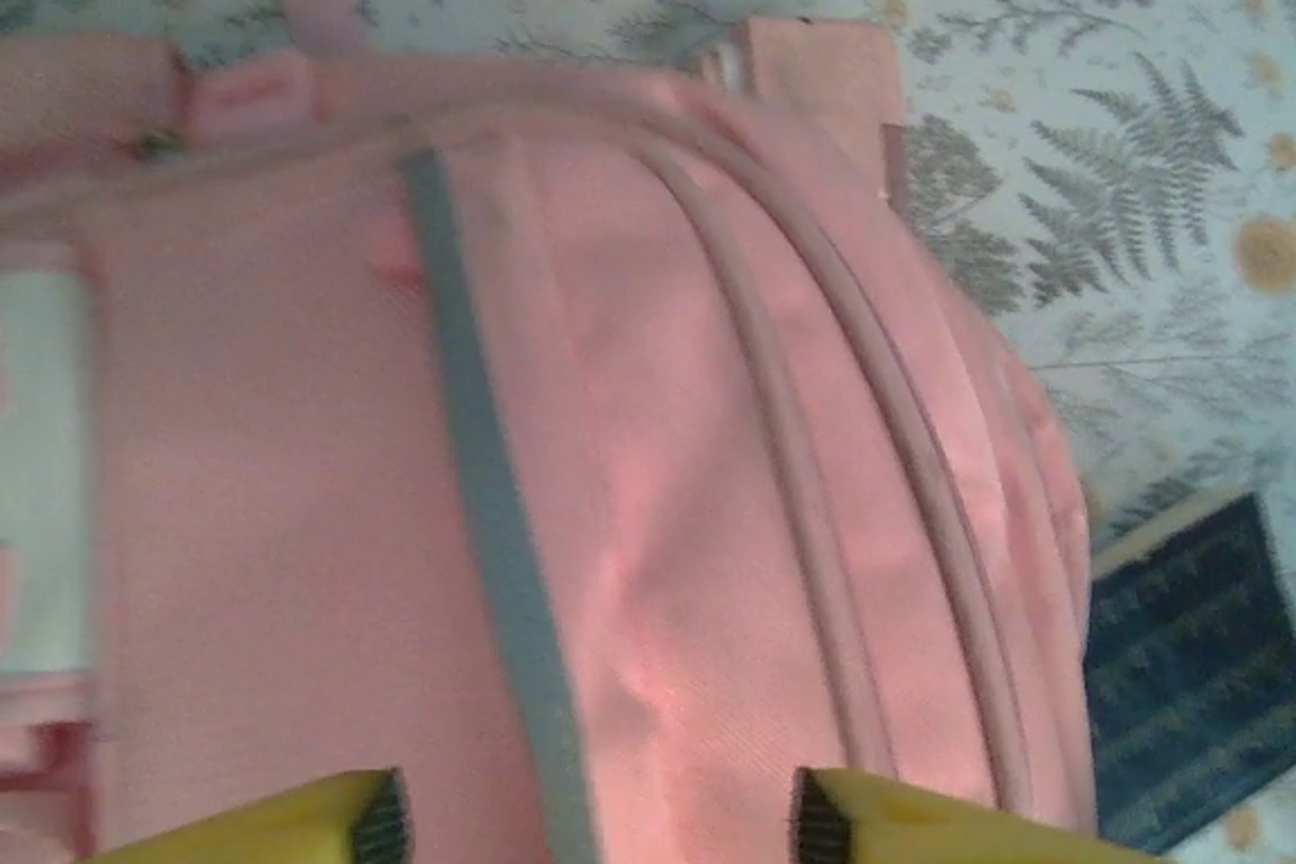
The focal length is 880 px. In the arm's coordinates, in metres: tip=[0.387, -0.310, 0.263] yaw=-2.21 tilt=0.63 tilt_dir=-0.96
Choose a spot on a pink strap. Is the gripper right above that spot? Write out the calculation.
Pink strap: at (320, 7)
Where the gripper would land: (489, 707)
Offset right in the picture ≈ -0.055 m
Offset up in the picture ≈ 0.259 m
Picture right, in the arm's axes = (cos(yaw), sin(yaw)) = (cos(-2.21), sin(-2.21)) = (-0.597, -0.803)
Picture up, in the arm's axes = (-sin(yaw), cos(yaw)) = (0.803, -0.597)
Move = offset right · picture right + offset up · picture up = -0.055 · (-0.597, -0.803) + 0.259 · (0.803, -0.597) = (0.241, -0.110) m
Target = tip + move = (0.387, -0.310) + (0.241, -0.110) = (0.628, -0.420) m
Length of the move = √(0.241² + (-0.110)²) = 0.265 m
Lined up (within 0.02 m)? 0.265 ≥ 0.02, so no
